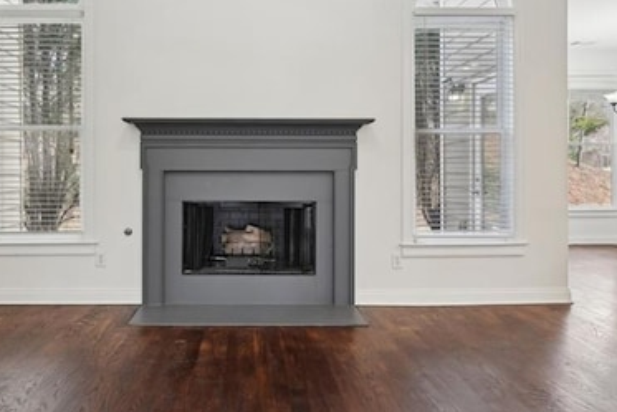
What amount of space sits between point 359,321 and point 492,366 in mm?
932

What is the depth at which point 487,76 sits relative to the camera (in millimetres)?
4182

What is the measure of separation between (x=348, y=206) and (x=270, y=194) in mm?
597

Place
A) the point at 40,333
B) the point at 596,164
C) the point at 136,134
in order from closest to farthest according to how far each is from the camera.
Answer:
1. the point at 40,333
2. the point at 136,134
3. the point at 596,164

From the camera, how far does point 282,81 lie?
388cm

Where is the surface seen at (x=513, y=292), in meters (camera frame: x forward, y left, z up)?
(4.23, -1.55, -0.64)

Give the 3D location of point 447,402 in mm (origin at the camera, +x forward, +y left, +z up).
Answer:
(2464, -604, -868)

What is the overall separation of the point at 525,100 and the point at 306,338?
249 centimetres

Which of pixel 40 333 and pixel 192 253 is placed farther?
pixel 192 253

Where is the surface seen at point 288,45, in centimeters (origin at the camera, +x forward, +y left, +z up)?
(385, 16, 123)

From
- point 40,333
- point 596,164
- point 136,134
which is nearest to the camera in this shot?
point 40,333

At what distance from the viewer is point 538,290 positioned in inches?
168

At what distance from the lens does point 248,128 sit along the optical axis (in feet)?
12.4

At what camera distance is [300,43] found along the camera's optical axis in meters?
3.86

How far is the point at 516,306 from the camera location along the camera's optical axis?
4157mm

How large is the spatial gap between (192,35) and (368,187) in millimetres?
1773

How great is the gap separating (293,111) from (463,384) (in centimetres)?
218

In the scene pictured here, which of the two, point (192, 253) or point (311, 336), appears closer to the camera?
point (311, 336)

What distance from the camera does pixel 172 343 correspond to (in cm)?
309

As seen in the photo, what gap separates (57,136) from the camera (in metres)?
3.80

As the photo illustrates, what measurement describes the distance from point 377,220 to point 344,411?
6.31 ft

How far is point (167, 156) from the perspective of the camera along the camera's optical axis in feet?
12.4

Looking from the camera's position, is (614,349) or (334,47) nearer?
(614,349)
